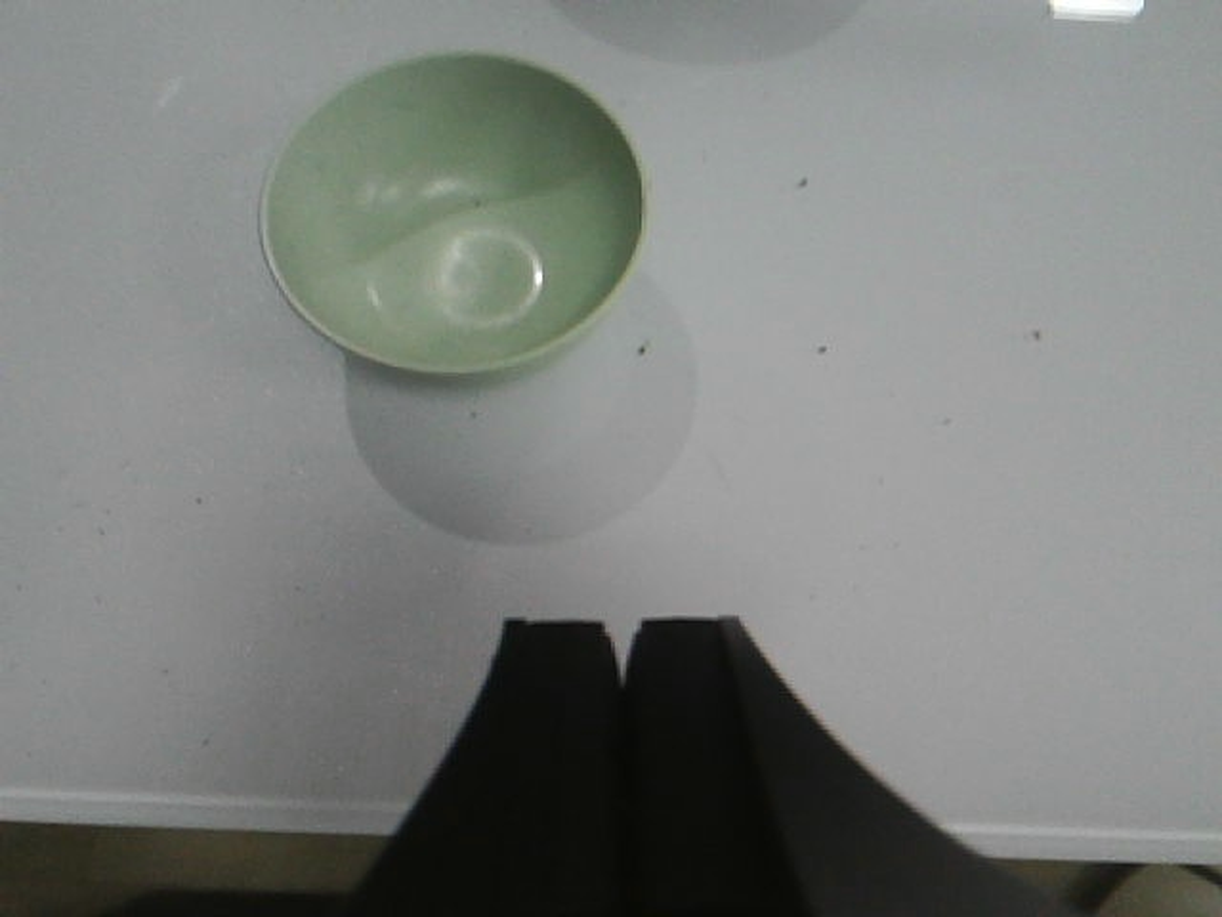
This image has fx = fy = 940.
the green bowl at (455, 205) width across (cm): 14
